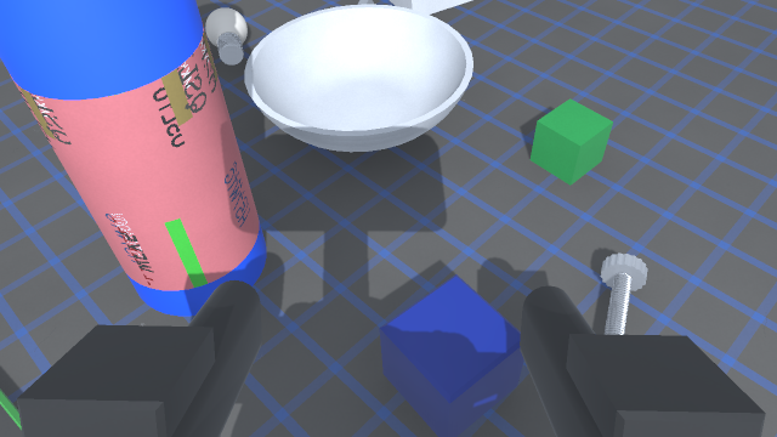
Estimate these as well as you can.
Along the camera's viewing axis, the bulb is 0.301 m out.
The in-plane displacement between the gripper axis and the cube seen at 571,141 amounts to 0.068 m to the right and 0.035 m up.
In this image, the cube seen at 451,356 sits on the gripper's right.
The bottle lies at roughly 0.154 m from the camera.
